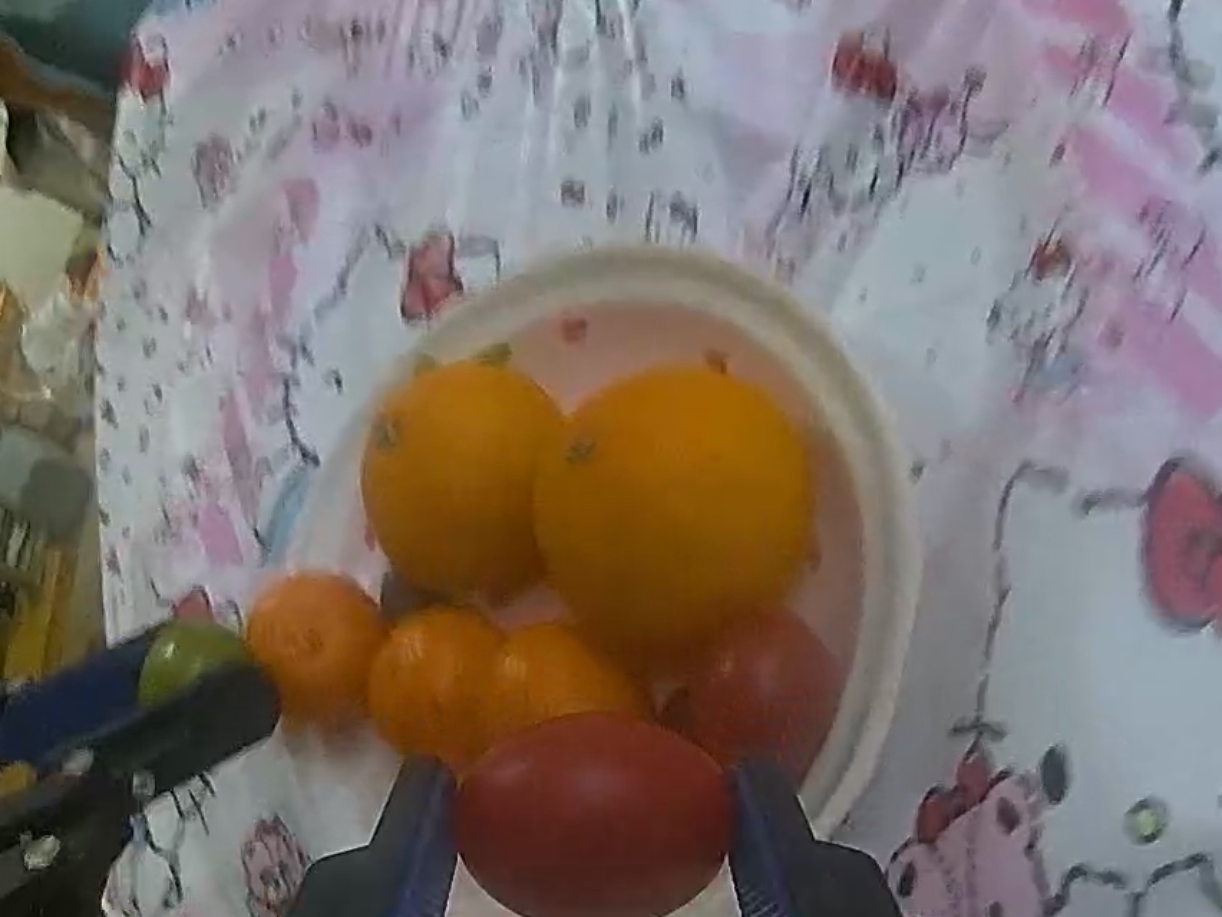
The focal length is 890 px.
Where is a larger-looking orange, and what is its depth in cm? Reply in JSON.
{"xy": [679, 498], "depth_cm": 17.3}
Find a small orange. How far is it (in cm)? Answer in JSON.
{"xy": [320, 633], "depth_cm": 23.9}
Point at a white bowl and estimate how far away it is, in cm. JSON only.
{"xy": [591, 316], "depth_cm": 24.2}
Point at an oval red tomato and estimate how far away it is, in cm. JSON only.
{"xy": [591, 821], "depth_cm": 12.1}
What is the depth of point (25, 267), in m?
2.083
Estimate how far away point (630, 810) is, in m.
0.121
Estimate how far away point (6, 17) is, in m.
0.342
